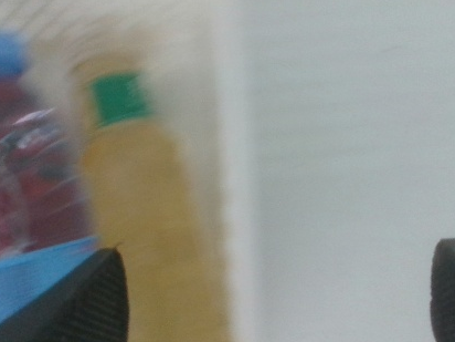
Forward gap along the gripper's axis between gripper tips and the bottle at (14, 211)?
Something like 0.094 m.
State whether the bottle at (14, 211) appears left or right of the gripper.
Pretty sure it's left.
